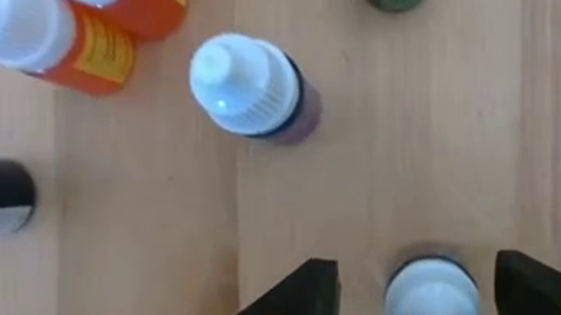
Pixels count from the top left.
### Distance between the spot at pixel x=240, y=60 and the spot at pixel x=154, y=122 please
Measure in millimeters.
The 3D distance between the spot at pixel x=240, y=60 and the spot at pixel x=154, y=122 comes to 54 millimetres.

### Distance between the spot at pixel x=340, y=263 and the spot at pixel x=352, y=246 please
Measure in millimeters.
The 3D distance between the spot at pixel x=340, y=263 and the spot at pixel x=352, y=246 comes to 5 millimetres.

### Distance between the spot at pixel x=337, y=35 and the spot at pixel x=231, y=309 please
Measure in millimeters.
The 3D distance between the spot at pixel x=337, y=35 and the spot at pixel x=231, y=309 comes to 69 millimetres.

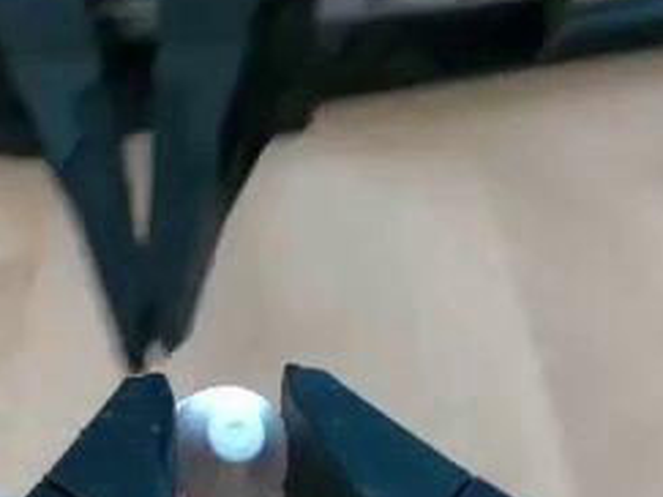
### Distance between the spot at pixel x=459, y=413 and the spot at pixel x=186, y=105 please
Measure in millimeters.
The 3D distance between the spot at pixel x=459, y=413 and the spot at pixel x=186, y=105 comes to 186 millimetres.

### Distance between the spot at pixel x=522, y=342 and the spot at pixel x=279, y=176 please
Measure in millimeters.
The 3D distance between the spot at pixel x=522, y=342 and the spot at pixel x=279, y=176 comes to 125 millimetres.

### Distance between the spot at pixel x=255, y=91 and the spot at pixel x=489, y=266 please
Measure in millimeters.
The 3D distance between the spot at pixel x=255, y=91 and the spot at pixel x=489, y=266 comes to 199 millimetres.

